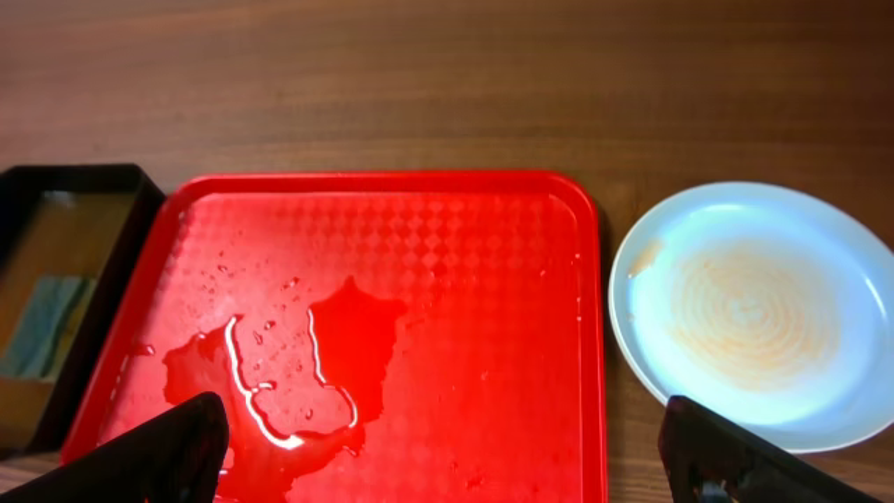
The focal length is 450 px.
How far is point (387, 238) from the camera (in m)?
0.406
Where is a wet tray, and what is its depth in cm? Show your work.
Location: (370, 301)
Endpoints: (109, 336), (601, 336)
Size in pixels = 601 - 109 = 492 px
Physical size: about 40.7 cm
Distance from the camera = focal length * physical size / size in pixels = 450 * 40.7 / 492 = 37.2 cm
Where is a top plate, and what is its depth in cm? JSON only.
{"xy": [752, 280], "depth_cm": 33.4}
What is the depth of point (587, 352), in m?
0.329
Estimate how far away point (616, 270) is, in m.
0.340
